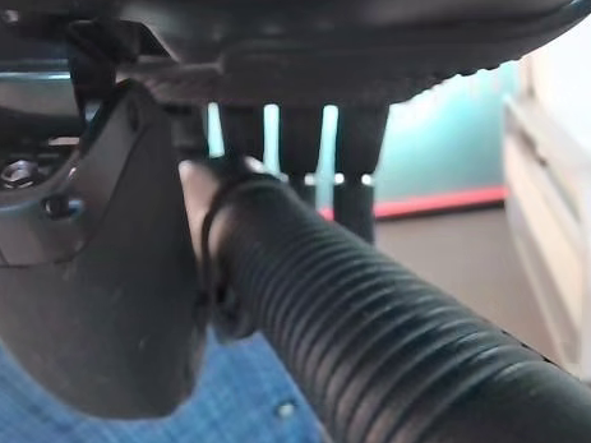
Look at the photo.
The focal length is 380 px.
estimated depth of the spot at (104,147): 5 centimetres.
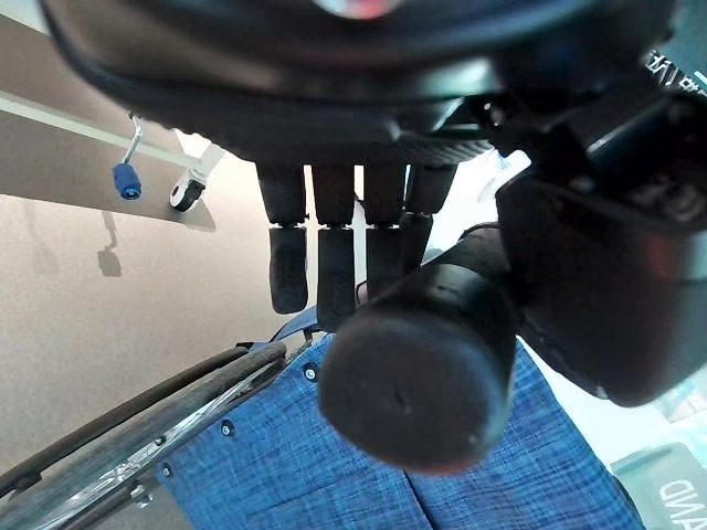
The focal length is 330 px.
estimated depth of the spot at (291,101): 5 centimetres.
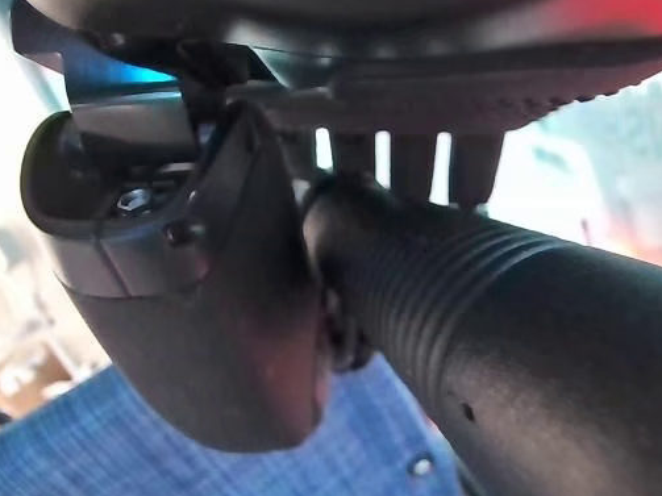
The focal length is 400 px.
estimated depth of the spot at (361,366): 11 centimetres.
